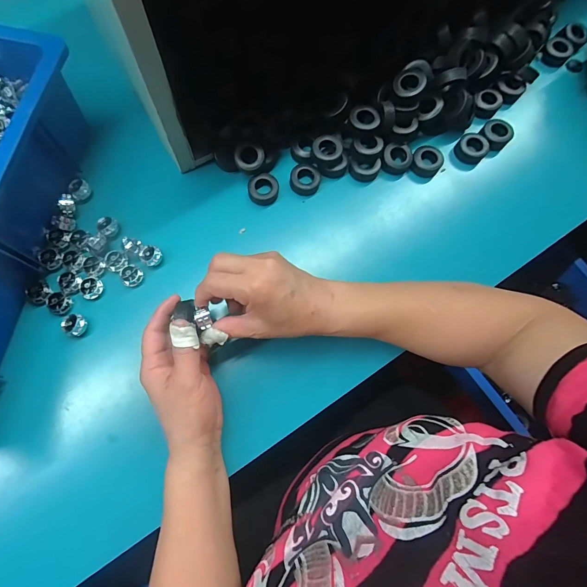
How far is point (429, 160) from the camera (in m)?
0.42
